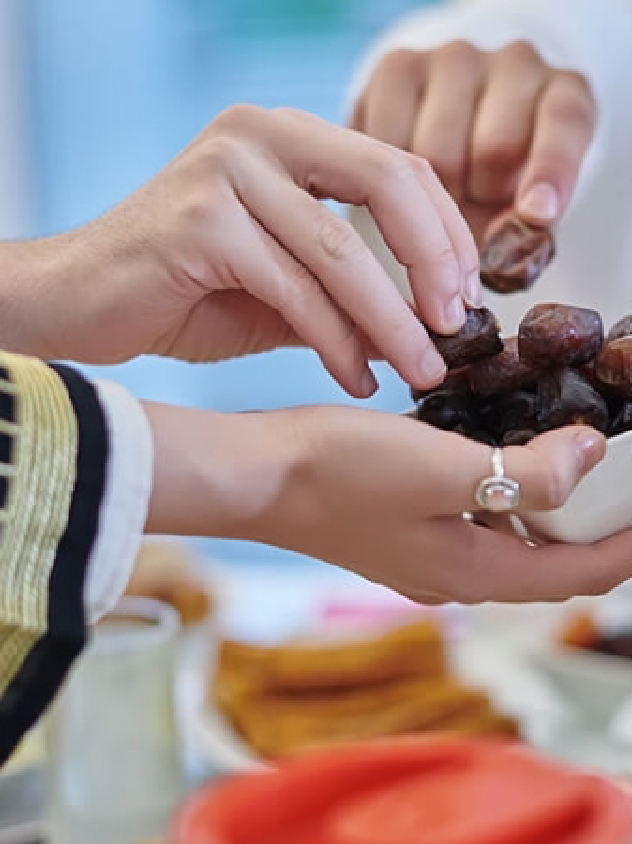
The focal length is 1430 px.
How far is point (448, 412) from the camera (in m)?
0.631
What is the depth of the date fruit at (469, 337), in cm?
64.6
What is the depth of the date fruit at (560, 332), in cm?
63.0
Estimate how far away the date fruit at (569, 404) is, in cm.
60.9
